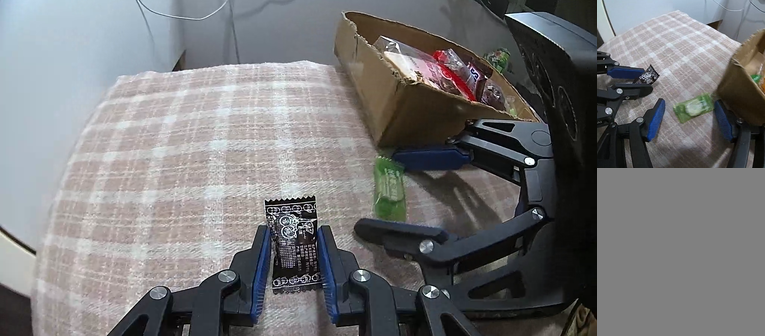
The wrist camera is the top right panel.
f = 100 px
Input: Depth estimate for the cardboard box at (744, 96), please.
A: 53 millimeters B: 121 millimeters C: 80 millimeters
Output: C: 80 millimeters
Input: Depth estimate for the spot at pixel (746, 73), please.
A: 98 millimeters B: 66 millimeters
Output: B: 66 millimeters
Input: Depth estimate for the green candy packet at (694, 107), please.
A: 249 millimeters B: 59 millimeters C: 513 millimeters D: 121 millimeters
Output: D: 121 millimeters
